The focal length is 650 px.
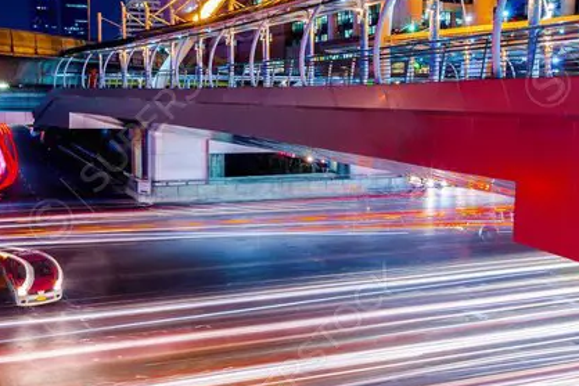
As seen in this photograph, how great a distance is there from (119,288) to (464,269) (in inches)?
437

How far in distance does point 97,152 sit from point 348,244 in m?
33.9

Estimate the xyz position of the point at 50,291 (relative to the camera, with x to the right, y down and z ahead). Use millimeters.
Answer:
(-6440, 2600, 17450)

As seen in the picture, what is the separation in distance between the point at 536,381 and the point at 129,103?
1703cm

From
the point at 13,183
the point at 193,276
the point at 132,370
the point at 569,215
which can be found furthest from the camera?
the point at 13,183

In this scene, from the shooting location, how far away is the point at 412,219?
100 ft

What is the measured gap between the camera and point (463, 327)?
1596 cm

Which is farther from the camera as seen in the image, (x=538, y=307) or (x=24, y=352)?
(x=538, y=307)

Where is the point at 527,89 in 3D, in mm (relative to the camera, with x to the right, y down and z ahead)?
(2842, -1264, 7750)

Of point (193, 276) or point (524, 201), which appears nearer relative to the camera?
point (524, 201)

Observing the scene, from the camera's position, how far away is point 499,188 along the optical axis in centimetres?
1061

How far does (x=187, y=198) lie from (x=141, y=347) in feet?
65.0

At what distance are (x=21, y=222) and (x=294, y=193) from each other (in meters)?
13.9

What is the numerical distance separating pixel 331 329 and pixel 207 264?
23.6ft

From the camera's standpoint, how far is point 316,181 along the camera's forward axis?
35.5 m

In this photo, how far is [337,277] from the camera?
67.0 ft

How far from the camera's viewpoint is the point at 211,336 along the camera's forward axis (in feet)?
49.4

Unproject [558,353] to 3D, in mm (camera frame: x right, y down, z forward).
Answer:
(5932, 3508, 14661)

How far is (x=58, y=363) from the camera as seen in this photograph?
13459 mm

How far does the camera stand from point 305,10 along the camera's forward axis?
13970mm

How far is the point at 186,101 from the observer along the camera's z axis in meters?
19.1

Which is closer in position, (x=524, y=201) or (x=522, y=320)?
(x=524, y=201)

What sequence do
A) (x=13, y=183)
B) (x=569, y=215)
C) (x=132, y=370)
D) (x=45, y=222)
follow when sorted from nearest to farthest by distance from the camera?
(x=569, y=215) < (x=132, y=370) < (x=45, y=222) < (x=13, y=183)
